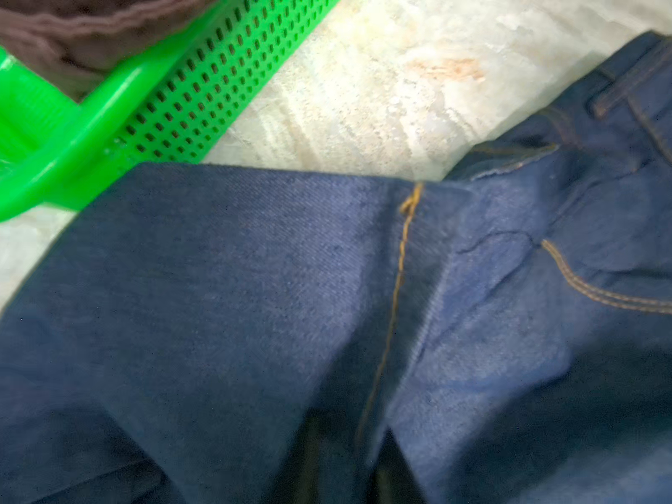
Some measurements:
Okay, the surface at (26,26) versus the surface at (140,114): which one's closer to the camera?
1: the surface at (26,26)
2: the surface at (140,114)
1
Quick one: depth of the surface at (507,33)?
1: 13.9 centimetres
2: 21.2 centimetres
2
Does the surface at (99,27) appear closer to the camera than the surface at (274,39) in this picture?
1: Yes
2: No
1
Compute the norm of the vector from the surface at (468,420) to the surface at (140,114).
1: 10.4 centimetres
2: 20.5 centimetres
2
Who is nearer to the camera, the surface at (73,51) or the surface at (468,420)?
1: the surface at (468,420)
2: the surface at (73,51)
2
